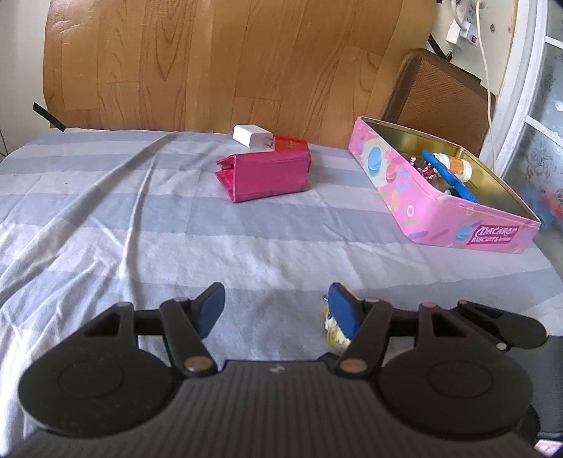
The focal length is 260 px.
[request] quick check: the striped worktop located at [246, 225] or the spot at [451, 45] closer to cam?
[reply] the striped worktop located at [246, 225]
